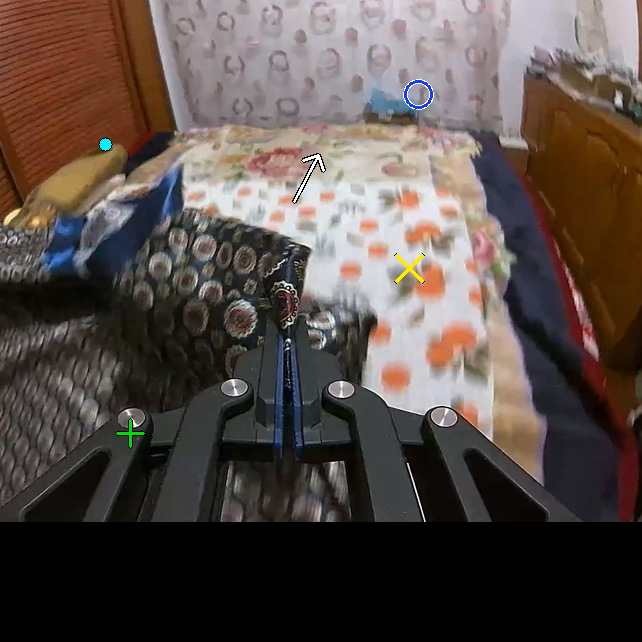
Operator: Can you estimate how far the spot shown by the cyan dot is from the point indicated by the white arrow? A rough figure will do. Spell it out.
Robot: Eighty-six centimetres
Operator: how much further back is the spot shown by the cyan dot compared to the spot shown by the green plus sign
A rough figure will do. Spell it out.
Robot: One hundred centimetres
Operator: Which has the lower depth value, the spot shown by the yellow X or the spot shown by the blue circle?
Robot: The spot shown by the yellow X
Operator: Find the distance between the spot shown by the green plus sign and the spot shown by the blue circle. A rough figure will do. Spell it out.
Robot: Two hundred fourteen centimetres
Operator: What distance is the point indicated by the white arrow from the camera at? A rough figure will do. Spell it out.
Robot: One hundred twenty centimetres
